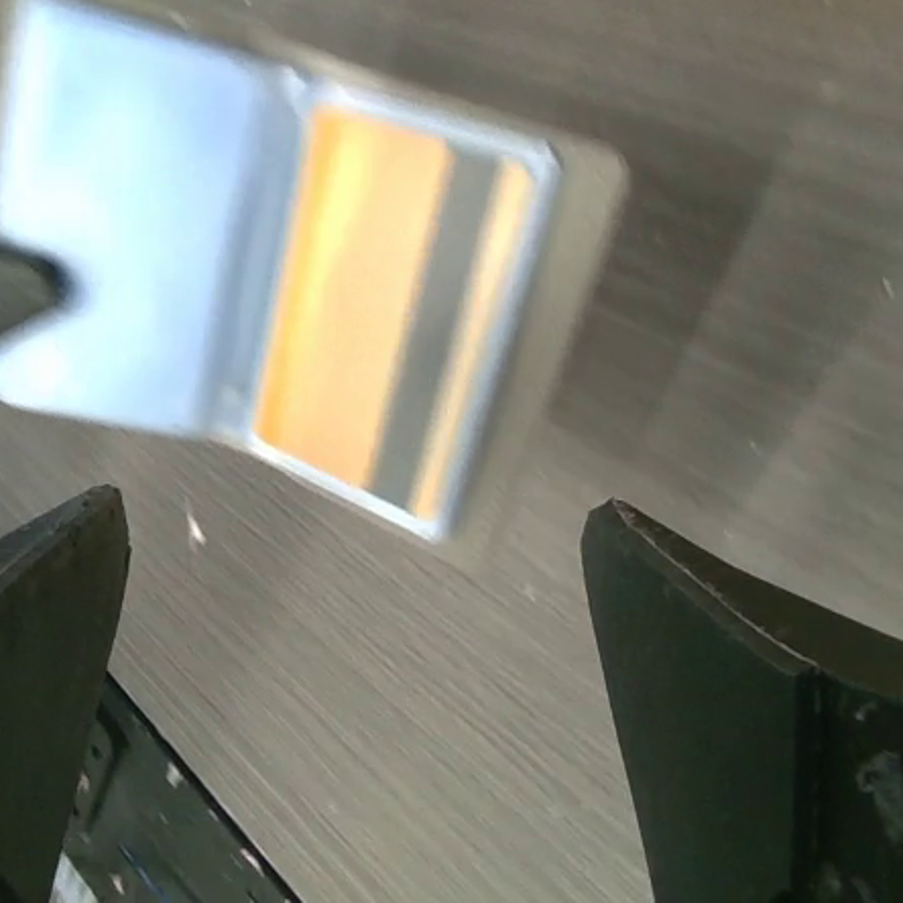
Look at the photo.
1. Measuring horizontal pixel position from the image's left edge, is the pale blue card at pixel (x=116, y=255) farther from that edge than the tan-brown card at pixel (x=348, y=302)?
No.
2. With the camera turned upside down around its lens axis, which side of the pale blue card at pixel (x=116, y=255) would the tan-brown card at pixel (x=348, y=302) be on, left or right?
Left.
